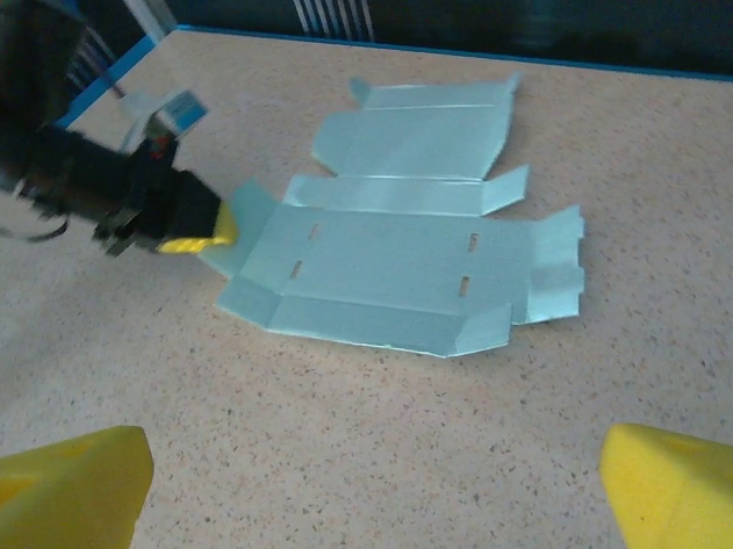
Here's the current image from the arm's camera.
### What's the range from the camera to the surface at (93,505)?
A. 8cm
B. 2cm
C. 16cm
D. 4cm
A.

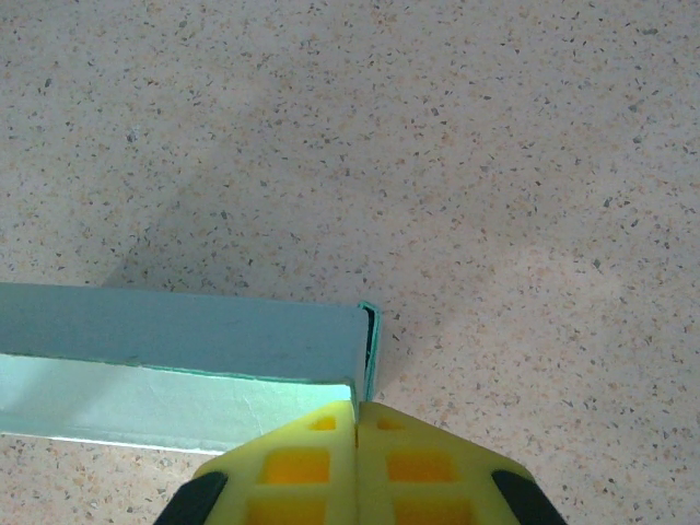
### What's the range from the camera to the surface at (564,273)?
A. 43cm
B. 87cm
C. 21cm
D. 10cm
C.

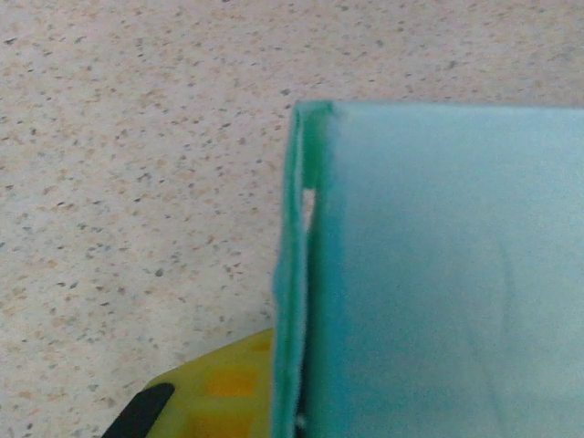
### What's the range from the camera to the surface at (26,340)?
A. 13cm
B. 18cm
A.

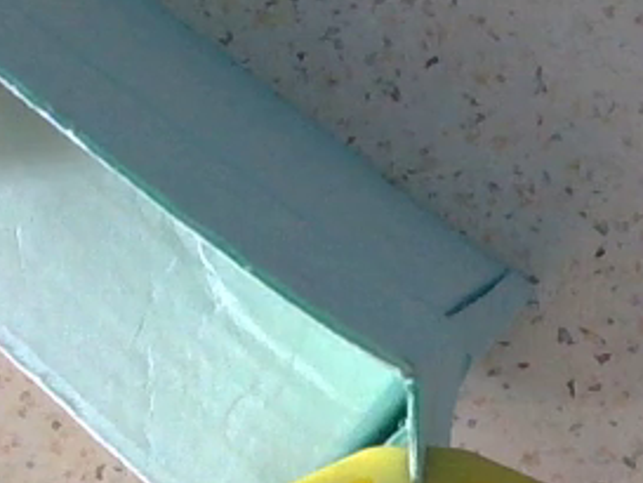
### What's the range from the camera to the surface at (29,206)?
A. 13cm
B. 25cm
A.

